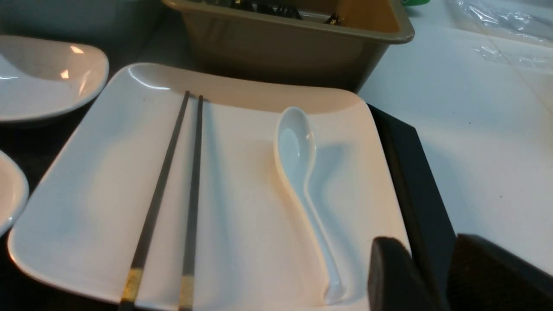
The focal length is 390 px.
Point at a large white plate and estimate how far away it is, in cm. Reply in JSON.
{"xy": [242, 173], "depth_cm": 30.5}
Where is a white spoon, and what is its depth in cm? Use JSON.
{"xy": [296, 147], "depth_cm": 33.7}
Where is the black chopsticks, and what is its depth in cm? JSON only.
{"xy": [160, 190], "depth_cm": 28.0}
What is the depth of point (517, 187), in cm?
35.6
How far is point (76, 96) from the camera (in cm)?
34.3
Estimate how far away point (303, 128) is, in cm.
35.9
